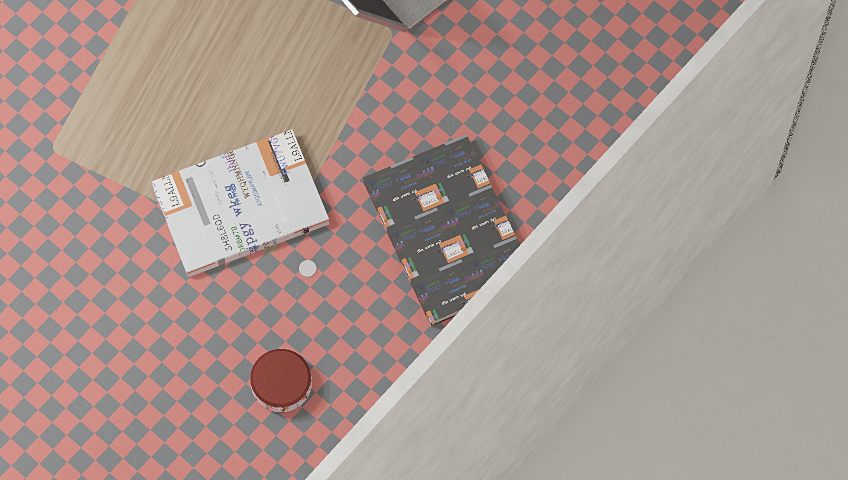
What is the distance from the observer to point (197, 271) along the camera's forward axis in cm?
423.7

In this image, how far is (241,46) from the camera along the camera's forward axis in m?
4.358

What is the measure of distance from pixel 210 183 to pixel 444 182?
1.098ft

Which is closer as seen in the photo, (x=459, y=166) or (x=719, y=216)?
(x=459, y=166)

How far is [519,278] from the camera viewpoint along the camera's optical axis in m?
3.887

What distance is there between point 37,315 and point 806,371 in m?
1.423

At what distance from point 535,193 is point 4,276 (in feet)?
2.519

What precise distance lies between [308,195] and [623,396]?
94.2 centimetres

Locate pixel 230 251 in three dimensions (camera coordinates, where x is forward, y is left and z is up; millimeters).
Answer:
(4232, 275, -16)

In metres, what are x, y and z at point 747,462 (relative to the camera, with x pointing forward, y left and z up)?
(4.952, -0.537, -0.369)

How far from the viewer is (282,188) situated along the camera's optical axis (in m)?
4.262

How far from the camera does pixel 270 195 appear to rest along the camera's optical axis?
4259mm

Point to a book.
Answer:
[443, 224]

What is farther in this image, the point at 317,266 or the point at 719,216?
the point at 719,216

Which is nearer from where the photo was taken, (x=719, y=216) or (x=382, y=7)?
(x=382, y=7)

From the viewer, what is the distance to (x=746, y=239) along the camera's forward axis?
5.076m

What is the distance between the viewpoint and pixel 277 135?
4288mm

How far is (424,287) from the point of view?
4.218 meters
